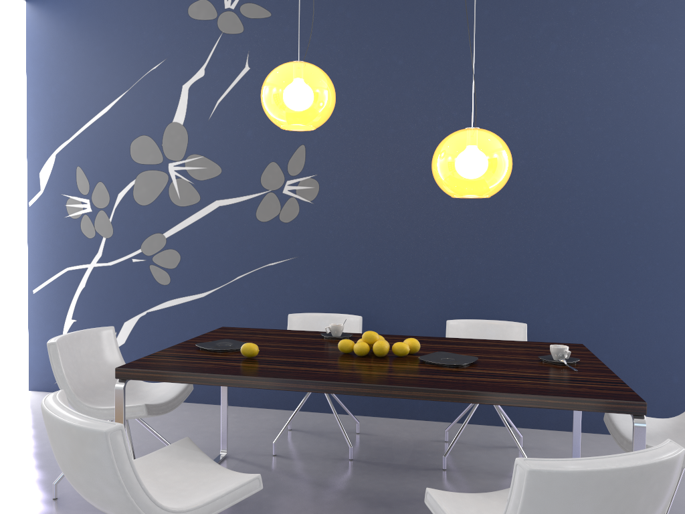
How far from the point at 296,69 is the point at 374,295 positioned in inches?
80.8

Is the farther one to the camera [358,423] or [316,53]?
[316,53]

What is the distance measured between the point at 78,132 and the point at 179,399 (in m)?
2.69

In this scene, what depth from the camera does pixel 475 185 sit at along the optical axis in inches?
101

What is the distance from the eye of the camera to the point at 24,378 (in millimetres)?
5312

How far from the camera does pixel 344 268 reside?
4386mm

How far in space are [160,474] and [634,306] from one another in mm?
3240

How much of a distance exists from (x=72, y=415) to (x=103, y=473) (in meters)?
0.20

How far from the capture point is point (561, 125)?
4.05 meters

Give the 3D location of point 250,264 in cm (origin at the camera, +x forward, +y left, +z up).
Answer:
(453, 70, -5)

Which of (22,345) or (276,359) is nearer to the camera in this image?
(276,359)

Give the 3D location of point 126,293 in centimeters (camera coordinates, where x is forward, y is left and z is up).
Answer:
(475, 173, -29)

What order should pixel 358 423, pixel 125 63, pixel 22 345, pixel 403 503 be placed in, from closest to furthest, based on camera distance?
pixel 403 503
pixel 358 423
pixel 125 63
pixel 22 345

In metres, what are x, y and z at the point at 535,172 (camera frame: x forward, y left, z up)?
(4.09, -1.33, 0.58)

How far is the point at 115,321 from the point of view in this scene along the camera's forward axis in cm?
478

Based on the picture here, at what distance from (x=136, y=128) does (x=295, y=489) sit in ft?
9.99

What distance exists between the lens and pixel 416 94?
423 centimetres

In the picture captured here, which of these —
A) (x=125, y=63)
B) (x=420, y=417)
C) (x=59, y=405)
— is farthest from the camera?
(x=125, y=63)

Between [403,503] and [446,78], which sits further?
[446,78]

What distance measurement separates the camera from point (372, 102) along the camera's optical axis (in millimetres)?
4299

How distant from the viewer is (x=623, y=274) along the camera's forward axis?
158 inches

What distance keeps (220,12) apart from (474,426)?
11.8 feet

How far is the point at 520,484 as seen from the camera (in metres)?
1.47
